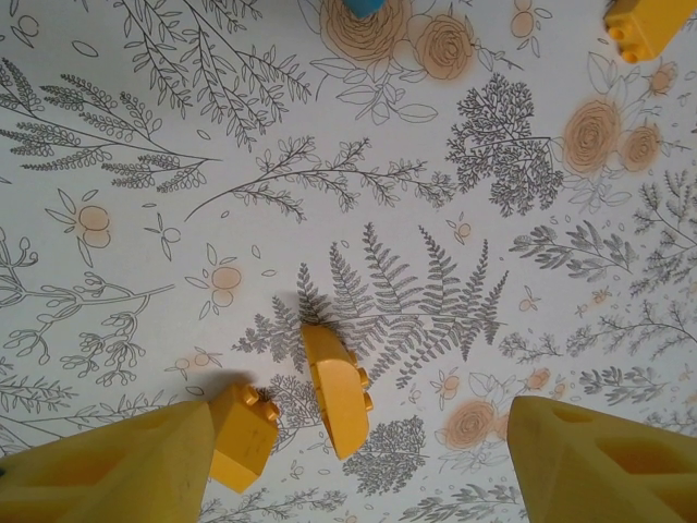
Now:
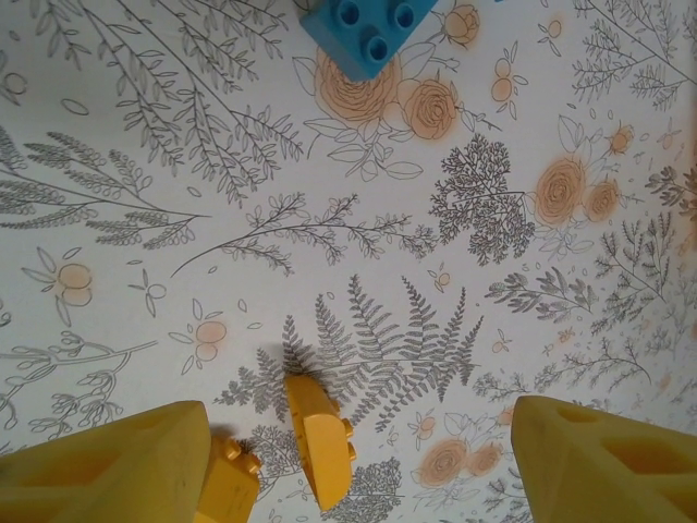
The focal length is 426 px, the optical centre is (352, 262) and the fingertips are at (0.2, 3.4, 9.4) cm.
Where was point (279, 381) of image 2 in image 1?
[295, 331]
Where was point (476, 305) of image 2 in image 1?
[500, 259]
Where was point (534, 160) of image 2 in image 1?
[560, 102]
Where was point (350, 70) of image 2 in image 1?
[357, 6]
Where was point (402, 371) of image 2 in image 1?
[422, 325]
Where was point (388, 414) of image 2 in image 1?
[409, 370]
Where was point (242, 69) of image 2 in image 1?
[245, 7]
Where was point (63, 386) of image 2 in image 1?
[89, 325]
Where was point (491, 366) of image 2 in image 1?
[518, 325]
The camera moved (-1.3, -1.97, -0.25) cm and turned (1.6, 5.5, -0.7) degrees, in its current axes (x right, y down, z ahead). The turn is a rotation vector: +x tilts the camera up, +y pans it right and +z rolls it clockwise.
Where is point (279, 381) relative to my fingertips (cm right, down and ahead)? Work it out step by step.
In image 1: (295, 331)
Lens distortion: small
With the camera's turn undone = (295, 331) rotated by (-1.6, -5.5, 0.7) degrees = (251, 344)
Shift in y = 344 − 381 = -37 px
Pixels from centre = 344 − 262 = 82 px
Depth = (focal length × move down − pixels from centre × move ahead) / shift = (426 × (-1.97) − 82 × (-0.25)) / (-37) = (-839.22 − (-20.5)) / (-37) = -818.72 / (-37) = 22.1 cm
Right of the camera = (x − centre x) × depth / focal length = (279 − 352) × 22.1 / 426 = -3.8 cm
Down from the camera = (y − centre y) × depth / focal length = (381 − 262) × 22.1 / 426 = 6.2 cm
Offset = (right, down, depth) − fingertips = (-3.8, 6.2, 22.1) − (0.2, 3.4, 9.4) = (-4.0, 2.8, 12.7) cm
Between the fingers? no
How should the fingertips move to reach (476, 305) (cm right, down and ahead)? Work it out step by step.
In image 1: (500, 259)
Lens distortion: small
With the camera's turn undone = (500, 259) rotated by (-1.6, -5.5, 0.7) degrees = (455, 272)
Shift in y = 272 − 305 = -33 px
Pixels from centre = 272 − 262 = 10 px
Depth = (focal length × move down − pixels from centre × move ahead) / shift = (426 × (-1.97) − 10 × (-0.25)) / (-33) = (-839.22 − (-2.5)) / (-33) = -836.72 / (-33) = 25.4 cm
Right of the camera = (x − centre x) × depth / focal length = (476 − 352) × 25.4 / 426 = 7.4 cm
Down from the camera = (y − centre y) × depth / focal length = (305 − 262) × 25.4 / 426 = 2.6 cm
Offset = (right, down, depth) − fingertips = (7.4, 2.6, 25.4) − (0.2, 3.4, 9.4) = (7.2, -0.8, 16.0) cm
Between the fingers? no
